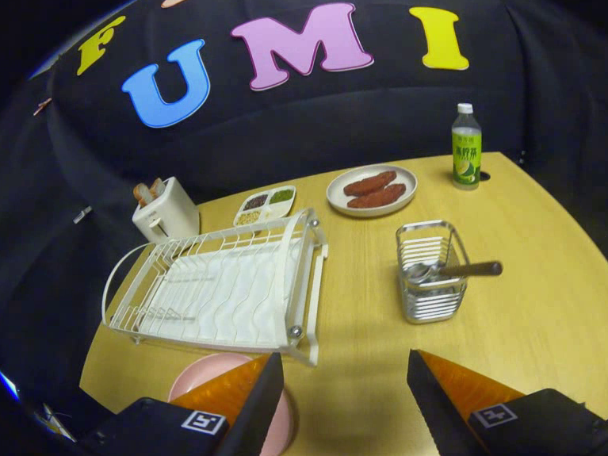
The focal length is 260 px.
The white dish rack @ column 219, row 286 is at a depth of 45.2 centimetres.
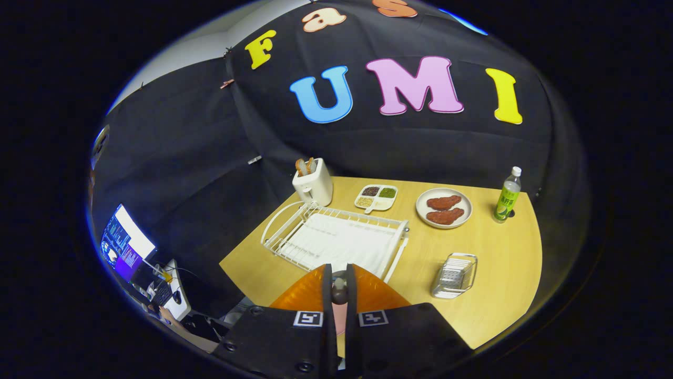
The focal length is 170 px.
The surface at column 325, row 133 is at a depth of 83.4 centimetres.
